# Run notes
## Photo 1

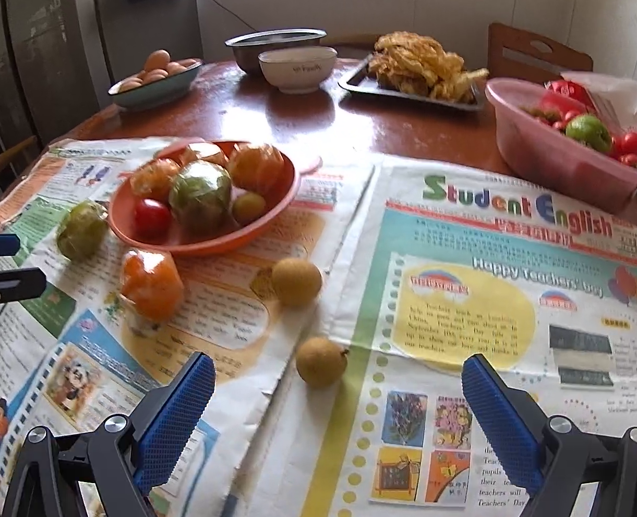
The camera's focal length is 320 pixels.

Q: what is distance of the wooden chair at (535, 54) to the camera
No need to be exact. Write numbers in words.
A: seventy-three centimetres
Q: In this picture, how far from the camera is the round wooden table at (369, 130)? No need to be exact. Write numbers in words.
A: thirty-three centimetres
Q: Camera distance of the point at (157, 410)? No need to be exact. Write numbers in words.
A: eight centimetres
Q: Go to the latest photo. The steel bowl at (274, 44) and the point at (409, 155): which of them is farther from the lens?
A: the steel bowl at (274, 44)
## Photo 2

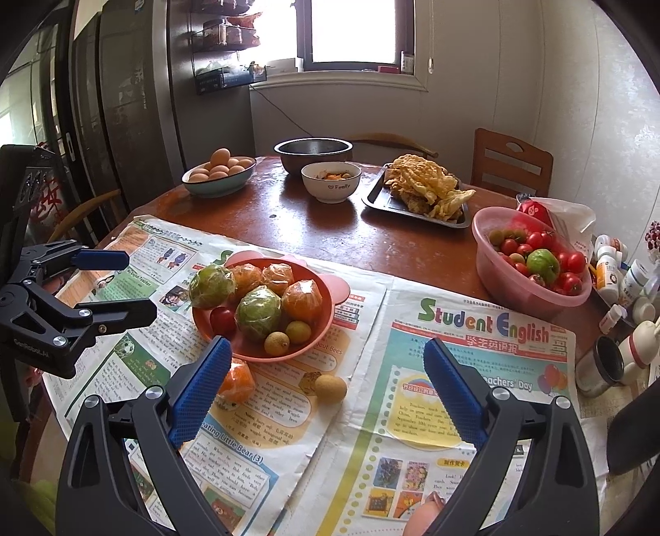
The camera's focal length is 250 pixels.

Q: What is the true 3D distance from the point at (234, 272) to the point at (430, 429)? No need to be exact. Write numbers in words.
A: twenty-six centimetres
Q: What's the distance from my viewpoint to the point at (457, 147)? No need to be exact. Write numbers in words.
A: one hundred three centimetres
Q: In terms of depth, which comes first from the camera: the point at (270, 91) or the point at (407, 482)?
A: the point at (407, 482)
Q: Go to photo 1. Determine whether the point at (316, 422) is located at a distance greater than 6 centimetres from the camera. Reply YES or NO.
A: YES
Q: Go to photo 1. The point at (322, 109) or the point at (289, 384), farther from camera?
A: the point at (322, 109)
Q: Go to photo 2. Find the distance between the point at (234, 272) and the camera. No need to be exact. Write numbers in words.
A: twenty-seven centimetres
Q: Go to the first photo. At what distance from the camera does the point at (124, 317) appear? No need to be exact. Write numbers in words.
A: seventeen centimetres
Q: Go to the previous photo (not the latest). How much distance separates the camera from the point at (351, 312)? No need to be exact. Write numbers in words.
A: seventeen centimetres
